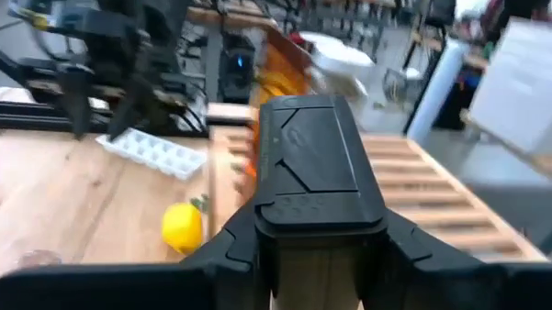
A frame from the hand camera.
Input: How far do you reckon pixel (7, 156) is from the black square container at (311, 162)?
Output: About 600mm.
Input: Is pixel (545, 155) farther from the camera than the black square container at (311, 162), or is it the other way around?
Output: Pixel (545, 155).
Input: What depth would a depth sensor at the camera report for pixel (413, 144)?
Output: About 363mm.
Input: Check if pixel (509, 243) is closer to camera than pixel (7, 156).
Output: Yes.
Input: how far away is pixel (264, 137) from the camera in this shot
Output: About 93mm.
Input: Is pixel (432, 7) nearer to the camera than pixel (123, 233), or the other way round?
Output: Pixel (123, 233).
